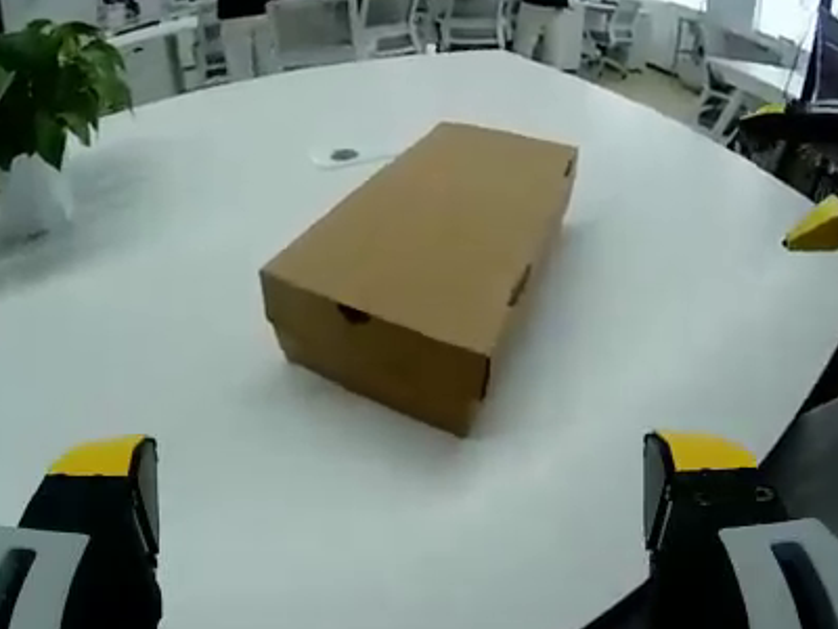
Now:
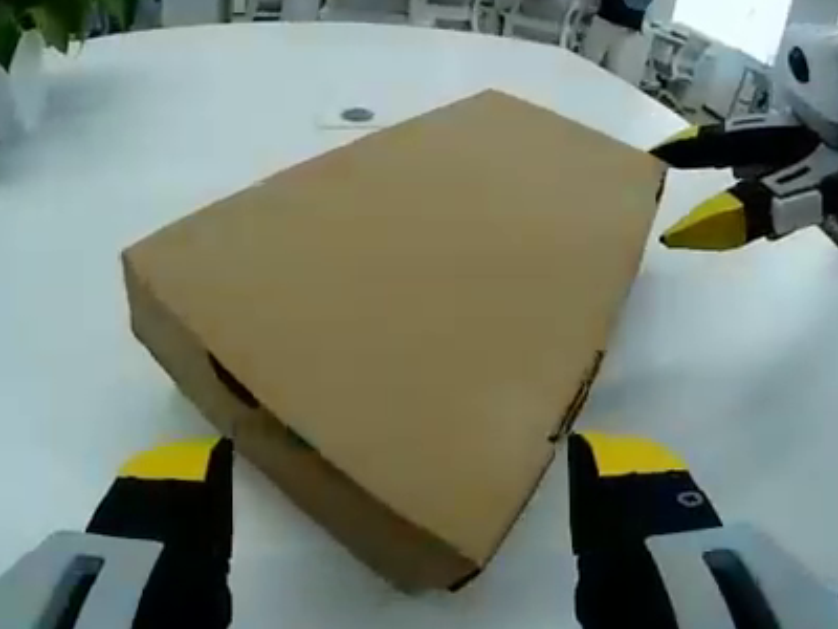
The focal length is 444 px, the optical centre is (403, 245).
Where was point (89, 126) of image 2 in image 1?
[123, 204]
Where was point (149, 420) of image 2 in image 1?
[270, 388]
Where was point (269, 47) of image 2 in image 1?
[245, 109]
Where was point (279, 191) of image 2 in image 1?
[336, 222]
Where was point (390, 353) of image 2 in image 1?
[423, 285]
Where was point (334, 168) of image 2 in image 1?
[361, 202]
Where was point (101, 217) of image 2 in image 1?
[175, 270]
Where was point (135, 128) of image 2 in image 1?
[167, 199]
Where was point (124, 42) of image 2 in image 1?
[112, 123]
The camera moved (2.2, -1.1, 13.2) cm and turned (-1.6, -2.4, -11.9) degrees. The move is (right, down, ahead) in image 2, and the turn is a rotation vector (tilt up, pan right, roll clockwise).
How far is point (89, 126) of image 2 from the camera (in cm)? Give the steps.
Match in image 1: (123, 204)
Lens distortion: too large to triangulate
Depth by eye ~ 41.0 cm
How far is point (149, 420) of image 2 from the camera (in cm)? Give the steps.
Match in image 1: (270, 388)
Lens distortion: too large to triangulate
Depth by eye ~ 17.8 cm
